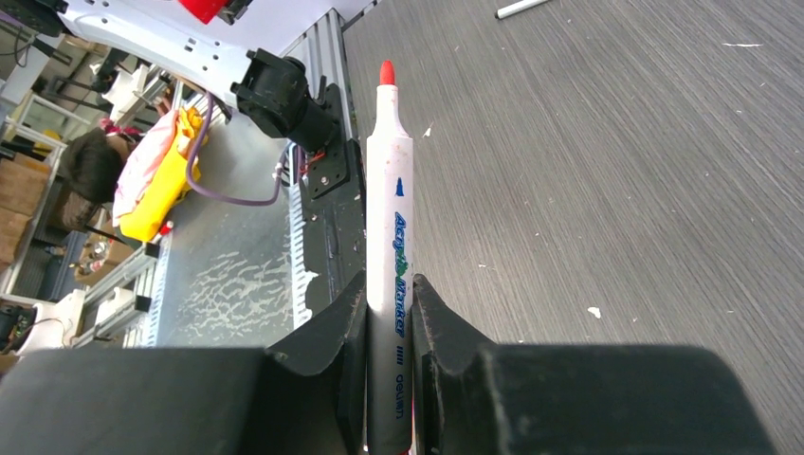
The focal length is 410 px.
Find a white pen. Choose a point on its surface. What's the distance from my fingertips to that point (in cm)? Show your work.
Where the fingertips would meet: at (388, 282), depth: about 14.9 cm
White pen: at (389, 151), depth: about 10.9 cm
Forward = object depth - fingertip depth = 10.9 - 14.9 = -4.0 cm
Right of the fingertips: about 0.1 cm
Down from the fingertips: about -4.0 cm
Straight-line distance = sqrt(forward^2 + right^2 + down^2) = sqrt((-4.0)^2 + 0.1^2 + (-4.0)^2) = 5.7 cm
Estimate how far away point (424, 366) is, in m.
0.066
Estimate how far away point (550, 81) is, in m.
0.414
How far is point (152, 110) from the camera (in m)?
1.353
